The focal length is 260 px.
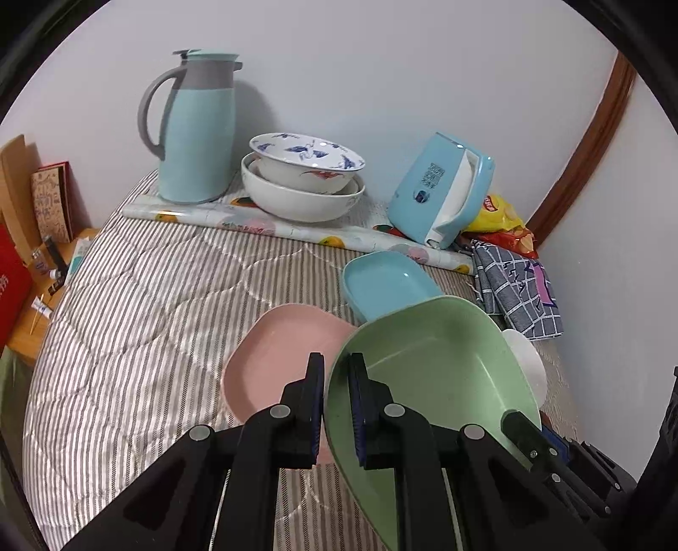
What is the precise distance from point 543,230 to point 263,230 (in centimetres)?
75.8

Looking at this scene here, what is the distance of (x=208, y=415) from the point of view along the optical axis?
0.194 metres

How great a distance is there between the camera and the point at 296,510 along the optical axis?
163 mm

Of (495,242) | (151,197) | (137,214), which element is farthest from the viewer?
(495,242)

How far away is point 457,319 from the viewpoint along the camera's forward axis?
15.9 cm

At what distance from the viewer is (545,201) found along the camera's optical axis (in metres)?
0.534

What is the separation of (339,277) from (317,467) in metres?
0.233

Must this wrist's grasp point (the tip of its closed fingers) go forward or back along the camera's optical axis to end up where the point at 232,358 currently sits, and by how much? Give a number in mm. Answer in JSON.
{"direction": "forward", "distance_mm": 78}

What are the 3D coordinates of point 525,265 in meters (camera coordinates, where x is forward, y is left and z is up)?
(0.425, -0.388, 0.061)

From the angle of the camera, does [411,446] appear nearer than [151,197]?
Yes

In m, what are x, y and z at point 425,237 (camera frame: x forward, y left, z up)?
(0.427, -0.158, 0.100)

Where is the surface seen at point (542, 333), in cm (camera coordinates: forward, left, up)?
(41.7, -43.7, -8.1)

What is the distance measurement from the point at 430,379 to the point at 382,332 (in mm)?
52

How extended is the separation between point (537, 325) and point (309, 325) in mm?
476

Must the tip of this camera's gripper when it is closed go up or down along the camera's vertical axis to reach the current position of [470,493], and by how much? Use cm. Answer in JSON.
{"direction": "down", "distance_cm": 1.9}

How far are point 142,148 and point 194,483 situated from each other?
1.908ft

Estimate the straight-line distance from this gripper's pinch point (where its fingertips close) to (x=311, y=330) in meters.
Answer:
0.136

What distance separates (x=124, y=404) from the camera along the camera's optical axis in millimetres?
166

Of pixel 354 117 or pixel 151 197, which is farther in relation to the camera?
pixel 354 117

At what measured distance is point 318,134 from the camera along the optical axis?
1.359 feet

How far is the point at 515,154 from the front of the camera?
0.444 metres

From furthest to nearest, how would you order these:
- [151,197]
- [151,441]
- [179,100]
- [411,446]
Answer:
1. [151,197]
2. [179,100]
3. [151,441]
4. [411,446]

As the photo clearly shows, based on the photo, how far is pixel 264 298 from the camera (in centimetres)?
29.1

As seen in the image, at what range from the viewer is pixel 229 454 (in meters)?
0.064

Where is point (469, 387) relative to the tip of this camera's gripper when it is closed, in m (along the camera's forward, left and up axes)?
(0.022, -0.092, -0.028)

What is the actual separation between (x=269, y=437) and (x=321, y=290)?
0.854ft

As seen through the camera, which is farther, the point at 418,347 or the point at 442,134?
the point at 442,134
